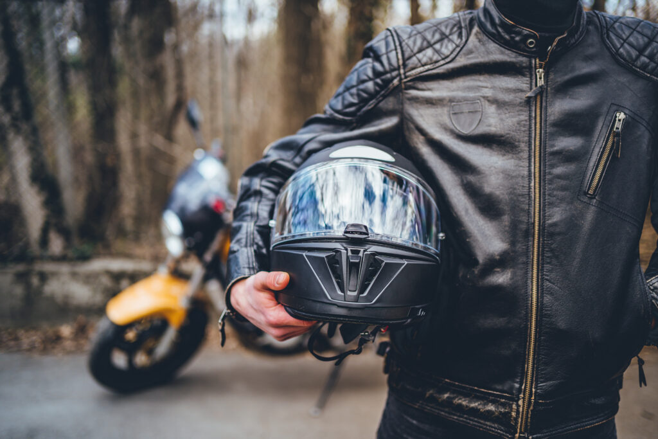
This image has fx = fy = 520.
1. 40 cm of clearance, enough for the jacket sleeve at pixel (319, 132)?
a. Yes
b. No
a.
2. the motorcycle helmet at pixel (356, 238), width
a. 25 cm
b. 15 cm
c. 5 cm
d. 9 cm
a.
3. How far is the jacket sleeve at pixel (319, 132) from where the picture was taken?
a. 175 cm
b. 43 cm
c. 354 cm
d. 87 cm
d.
